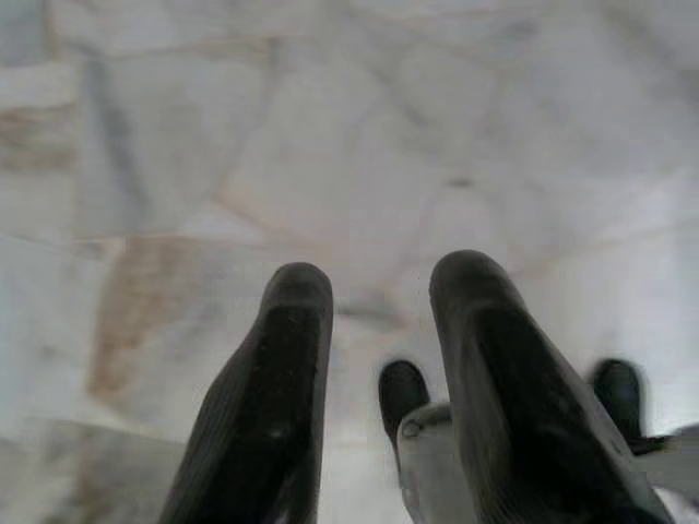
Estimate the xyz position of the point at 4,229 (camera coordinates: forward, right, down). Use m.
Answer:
(0.776, -0.617, -0.057)

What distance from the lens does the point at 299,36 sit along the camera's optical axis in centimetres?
75.1

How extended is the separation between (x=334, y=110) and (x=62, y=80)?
1.653ft

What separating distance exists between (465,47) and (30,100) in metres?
0.780

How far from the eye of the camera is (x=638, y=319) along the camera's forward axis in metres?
0.605

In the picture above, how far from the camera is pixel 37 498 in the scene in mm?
713

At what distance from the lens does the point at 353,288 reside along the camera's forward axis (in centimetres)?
66.2

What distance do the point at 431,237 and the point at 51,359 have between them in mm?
653

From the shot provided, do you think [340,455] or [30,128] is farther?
[30,128]

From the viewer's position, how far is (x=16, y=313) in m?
0.752

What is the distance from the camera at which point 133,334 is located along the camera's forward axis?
708mm

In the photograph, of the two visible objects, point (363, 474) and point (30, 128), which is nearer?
point (363, 474)

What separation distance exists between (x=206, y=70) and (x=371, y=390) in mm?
600

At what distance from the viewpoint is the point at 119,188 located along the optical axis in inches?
29.78

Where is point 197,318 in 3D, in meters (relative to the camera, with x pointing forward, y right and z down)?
(0.689, -0.245, 0.088)

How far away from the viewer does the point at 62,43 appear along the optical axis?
0.800m

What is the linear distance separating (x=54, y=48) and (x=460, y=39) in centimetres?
72.8

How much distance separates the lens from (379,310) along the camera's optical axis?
65.3 centimetres

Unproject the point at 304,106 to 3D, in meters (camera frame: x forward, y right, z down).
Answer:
(0.735, -0.084, -0.259)

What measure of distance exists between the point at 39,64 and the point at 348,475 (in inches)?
34.97
